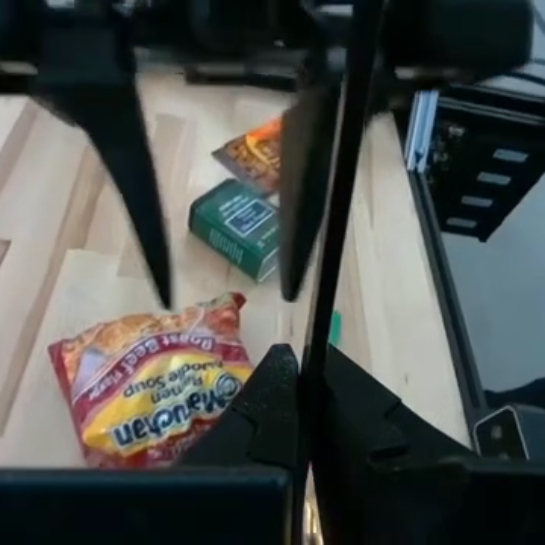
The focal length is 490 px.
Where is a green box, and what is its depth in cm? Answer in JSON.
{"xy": [232, 217], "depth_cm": 40.5}
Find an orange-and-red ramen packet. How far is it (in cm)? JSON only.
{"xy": [155, 370], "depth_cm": 30.3}
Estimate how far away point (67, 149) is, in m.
0.465
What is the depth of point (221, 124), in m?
0.529
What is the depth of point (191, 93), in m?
0.554
